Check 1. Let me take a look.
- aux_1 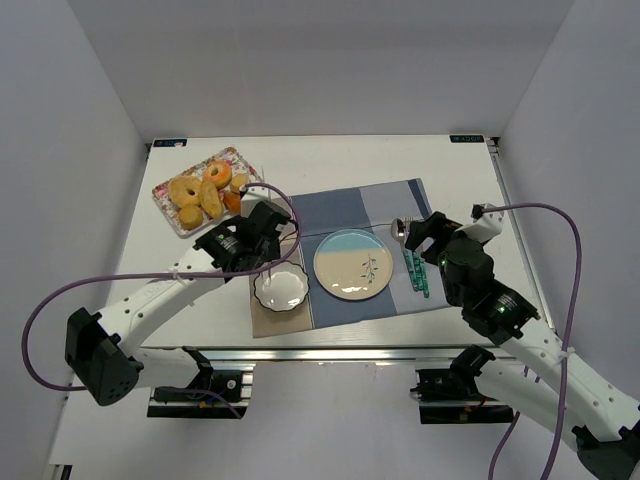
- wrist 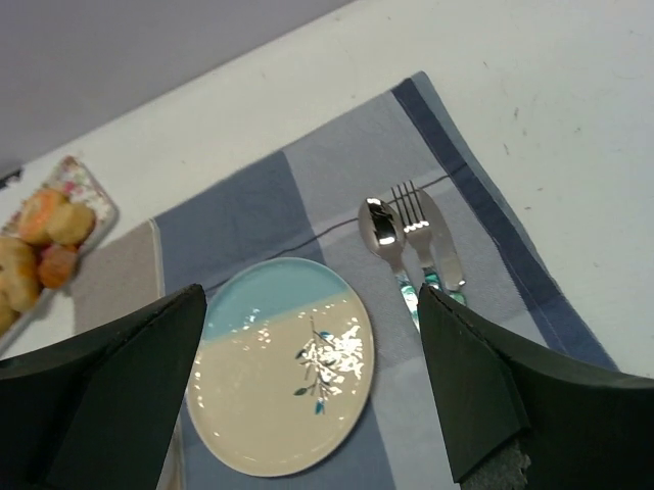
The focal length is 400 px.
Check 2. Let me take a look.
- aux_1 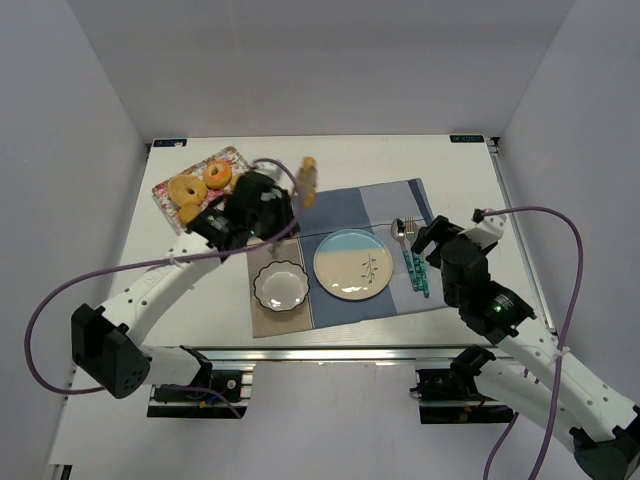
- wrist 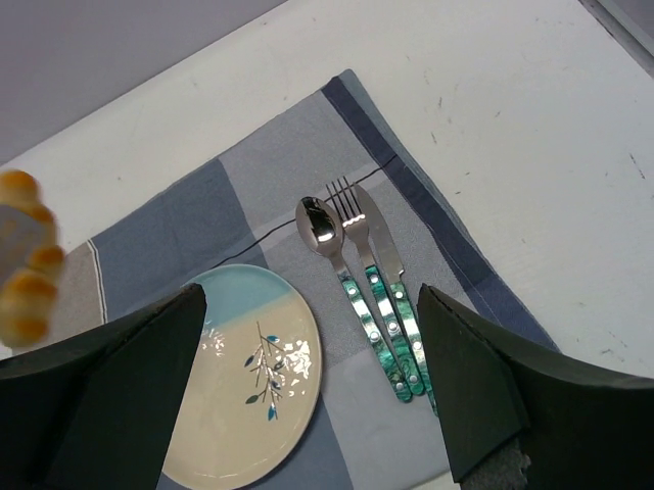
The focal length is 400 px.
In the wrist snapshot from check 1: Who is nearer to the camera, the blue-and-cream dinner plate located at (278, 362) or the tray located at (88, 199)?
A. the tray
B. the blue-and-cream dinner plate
B. the blue-and-cream dinner plate
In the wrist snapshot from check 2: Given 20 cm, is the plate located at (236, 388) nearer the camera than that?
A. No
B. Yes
A. No
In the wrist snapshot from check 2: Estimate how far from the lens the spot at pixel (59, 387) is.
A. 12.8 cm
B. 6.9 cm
B. 6.9 cm
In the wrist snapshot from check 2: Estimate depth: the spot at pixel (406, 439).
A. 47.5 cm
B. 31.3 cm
B. 31.3 cm
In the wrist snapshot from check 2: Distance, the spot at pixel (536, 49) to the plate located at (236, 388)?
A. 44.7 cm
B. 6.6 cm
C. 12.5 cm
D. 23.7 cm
A. 44.7 cm
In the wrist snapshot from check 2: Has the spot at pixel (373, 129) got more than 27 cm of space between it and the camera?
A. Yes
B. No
A. Yes
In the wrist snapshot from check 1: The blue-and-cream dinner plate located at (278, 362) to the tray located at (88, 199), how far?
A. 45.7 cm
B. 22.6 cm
A. 45.7 cm
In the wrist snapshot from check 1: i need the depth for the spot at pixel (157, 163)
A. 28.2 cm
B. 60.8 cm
B. 60.8 cm
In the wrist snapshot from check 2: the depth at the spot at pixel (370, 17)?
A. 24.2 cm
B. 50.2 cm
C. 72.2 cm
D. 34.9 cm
B. 50.2 cm
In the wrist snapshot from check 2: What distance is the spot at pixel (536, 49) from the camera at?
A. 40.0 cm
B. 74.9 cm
A. 40.0 cm
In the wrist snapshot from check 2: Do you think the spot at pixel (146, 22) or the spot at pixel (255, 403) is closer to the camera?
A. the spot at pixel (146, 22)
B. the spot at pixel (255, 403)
B. the spot at pixel (255, 403)
